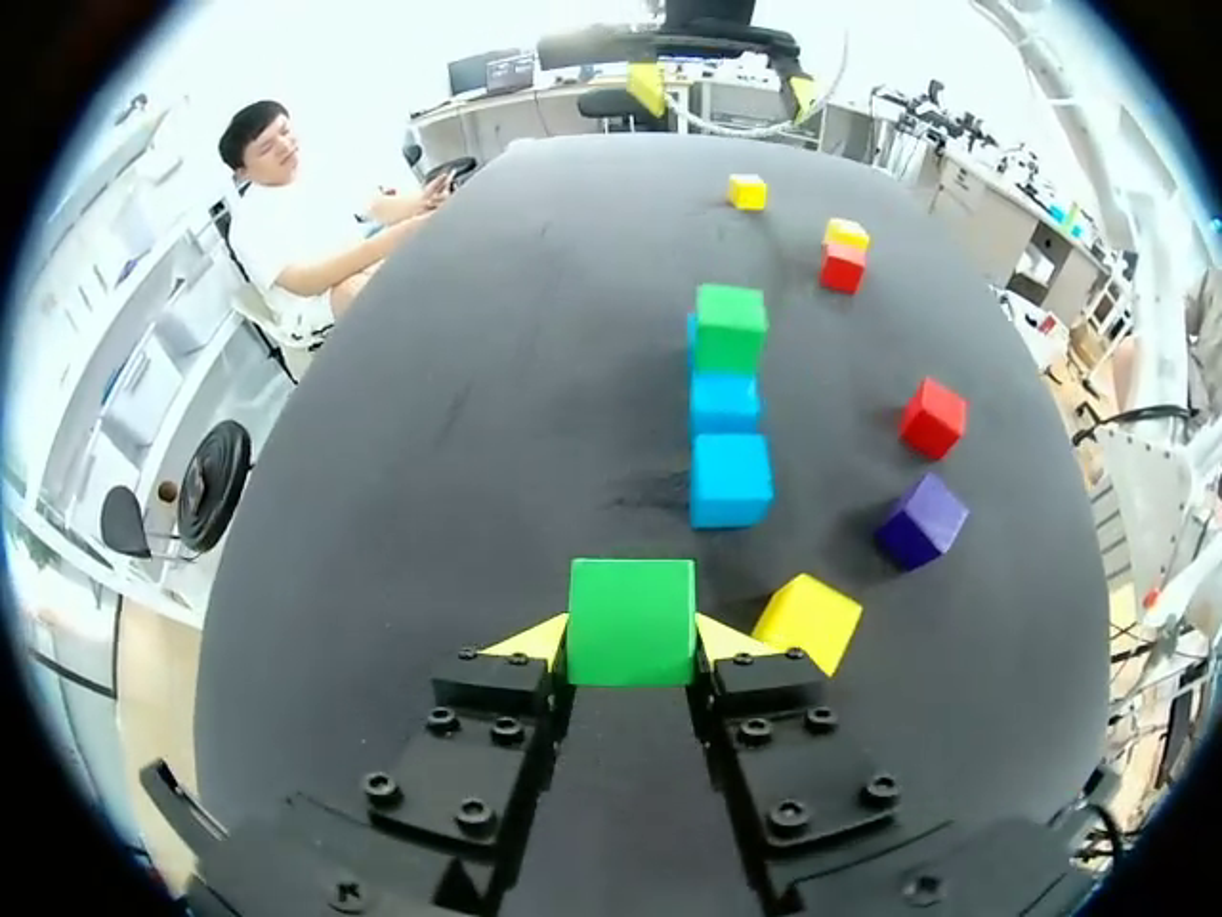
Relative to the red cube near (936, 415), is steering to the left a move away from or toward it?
away from

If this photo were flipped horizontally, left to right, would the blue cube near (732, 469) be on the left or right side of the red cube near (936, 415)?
right

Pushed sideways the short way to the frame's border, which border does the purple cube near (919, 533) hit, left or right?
right

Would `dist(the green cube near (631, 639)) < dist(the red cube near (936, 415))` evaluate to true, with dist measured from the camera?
yes

